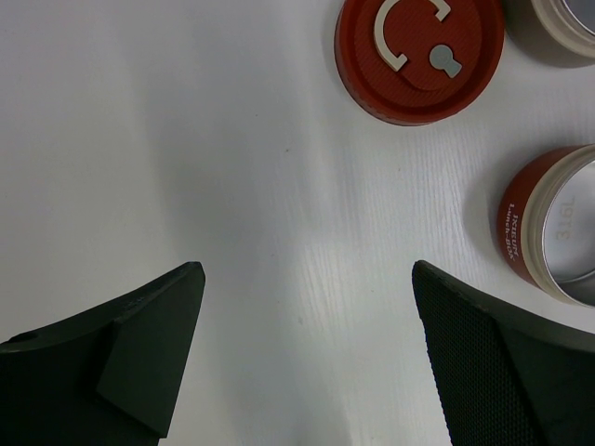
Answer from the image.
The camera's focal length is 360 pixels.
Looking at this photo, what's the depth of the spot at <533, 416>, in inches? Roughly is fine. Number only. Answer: 3
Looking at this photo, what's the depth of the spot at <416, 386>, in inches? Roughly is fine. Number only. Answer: 12
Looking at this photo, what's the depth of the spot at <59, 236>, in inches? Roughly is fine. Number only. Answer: 11
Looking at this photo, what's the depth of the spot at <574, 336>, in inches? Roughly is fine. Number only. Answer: 3
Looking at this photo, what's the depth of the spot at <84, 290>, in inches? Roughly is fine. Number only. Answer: 11
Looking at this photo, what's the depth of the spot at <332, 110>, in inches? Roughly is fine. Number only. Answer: 10
